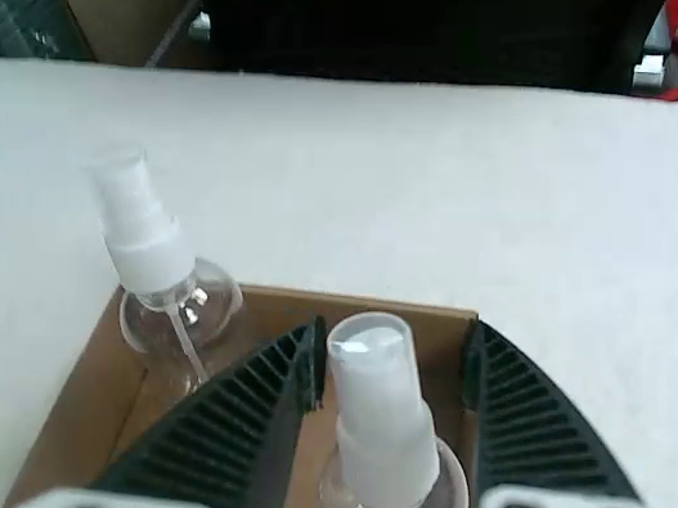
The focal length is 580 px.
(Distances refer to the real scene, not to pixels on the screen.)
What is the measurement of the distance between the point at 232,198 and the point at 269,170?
0.100ft

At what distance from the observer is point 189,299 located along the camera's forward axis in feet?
0.634

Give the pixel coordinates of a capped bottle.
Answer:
(384,426)

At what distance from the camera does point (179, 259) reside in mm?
181

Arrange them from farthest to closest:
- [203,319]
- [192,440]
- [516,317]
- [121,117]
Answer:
[121,117] > [516,317] > [203,319] > [192,440]

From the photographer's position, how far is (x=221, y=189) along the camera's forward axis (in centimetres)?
36.0

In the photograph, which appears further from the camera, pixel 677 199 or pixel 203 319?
pixel 677 199

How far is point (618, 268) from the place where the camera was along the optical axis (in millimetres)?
295

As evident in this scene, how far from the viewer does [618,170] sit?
337 millimetres

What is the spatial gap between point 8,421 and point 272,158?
20.2cm

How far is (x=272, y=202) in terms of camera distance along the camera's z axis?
34.9 cm

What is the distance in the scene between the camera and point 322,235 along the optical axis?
1.081ft

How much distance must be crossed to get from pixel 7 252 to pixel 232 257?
0.443 ft

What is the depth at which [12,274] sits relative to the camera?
0.340 m

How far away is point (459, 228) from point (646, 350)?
11.2 cm

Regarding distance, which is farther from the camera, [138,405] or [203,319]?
[138,405]

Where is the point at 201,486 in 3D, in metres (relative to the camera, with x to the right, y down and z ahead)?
(-0.020, 0.034, 0.086)

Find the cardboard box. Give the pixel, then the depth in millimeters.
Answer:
[265, 293], 262 millimeters

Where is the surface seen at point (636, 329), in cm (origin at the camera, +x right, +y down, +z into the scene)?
(14.3, 3.6, 27.3)
